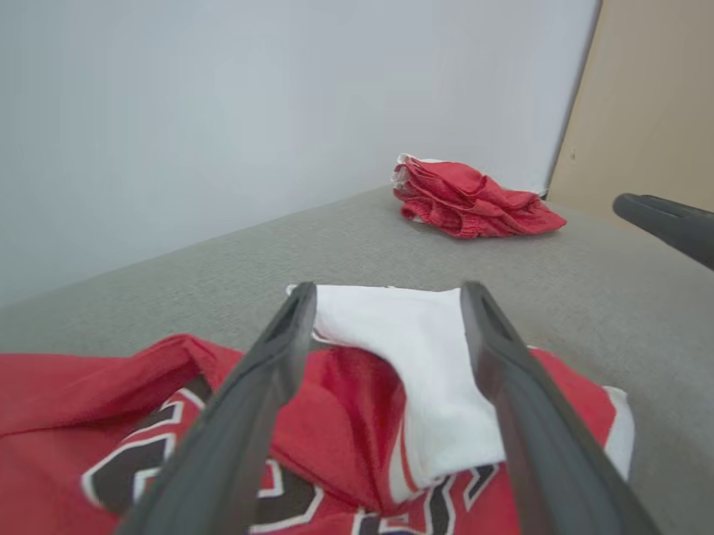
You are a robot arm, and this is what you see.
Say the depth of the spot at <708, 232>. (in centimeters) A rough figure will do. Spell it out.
twelve centimetres

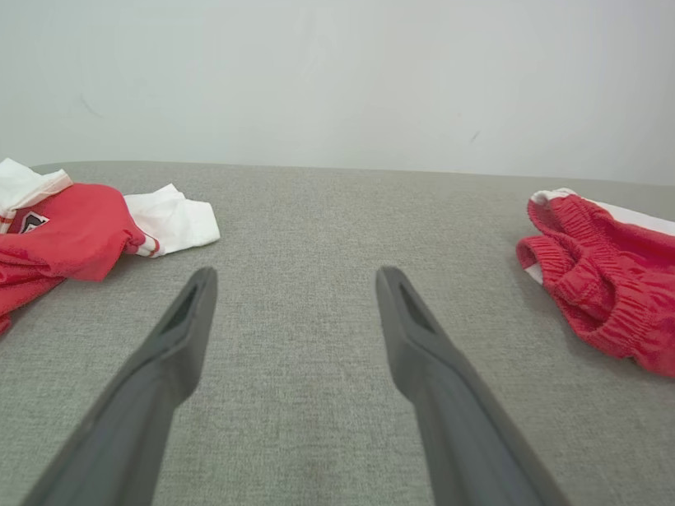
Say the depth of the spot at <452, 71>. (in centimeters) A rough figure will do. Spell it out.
fifty-five centimetres

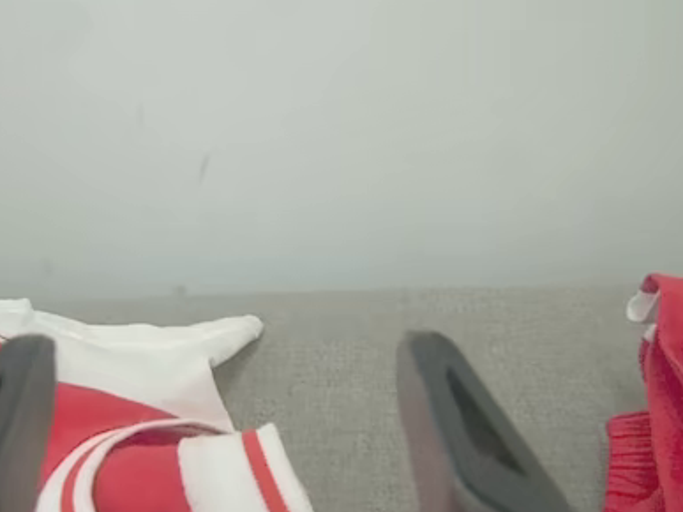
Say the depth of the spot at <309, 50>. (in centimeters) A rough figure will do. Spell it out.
forty-six centimetres

